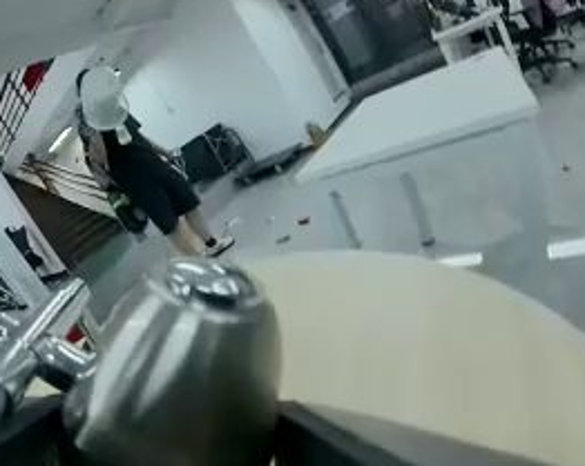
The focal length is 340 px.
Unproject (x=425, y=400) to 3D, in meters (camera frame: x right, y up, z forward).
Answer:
(0.116, -0.135, 0.271)

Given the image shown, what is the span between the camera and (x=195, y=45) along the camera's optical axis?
433.7 cm

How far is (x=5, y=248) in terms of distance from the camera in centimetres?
198.6

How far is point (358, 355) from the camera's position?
0.347 metres

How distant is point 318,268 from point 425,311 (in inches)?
7.95

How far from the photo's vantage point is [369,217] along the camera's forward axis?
2352 mm

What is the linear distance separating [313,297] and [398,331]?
144 millimetres

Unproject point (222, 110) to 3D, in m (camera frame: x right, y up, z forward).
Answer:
(-0.980, 1.861, 4.822)

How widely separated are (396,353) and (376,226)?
1.930m

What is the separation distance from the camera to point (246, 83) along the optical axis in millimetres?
4489

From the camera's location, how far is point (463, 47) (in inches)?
126.76

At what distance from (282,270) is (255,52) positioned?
4.396 metres

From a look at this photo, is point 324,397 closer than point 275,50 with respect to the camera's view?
Yes

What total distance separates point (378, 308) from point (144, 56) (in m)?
5.625

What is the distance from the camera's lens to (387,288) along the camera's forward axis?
0.423m

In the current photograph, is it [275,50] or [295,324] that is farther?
[275,50]

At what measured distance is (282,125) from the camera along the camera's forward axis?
4.705 m

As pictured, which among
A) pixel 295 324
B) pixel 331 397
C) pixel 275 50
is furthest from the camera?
pixel 275 50

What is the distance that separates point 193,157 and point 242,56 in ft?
5.264

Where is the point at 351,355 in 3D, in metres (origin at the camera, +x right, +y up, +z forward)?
(0.065, -0.126, 0.351)

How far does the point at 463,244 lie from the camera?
1663 mm

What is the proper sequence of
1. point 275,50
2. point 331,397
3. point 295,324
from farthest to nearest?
point 275,50 > point 295,324 > point 331,397
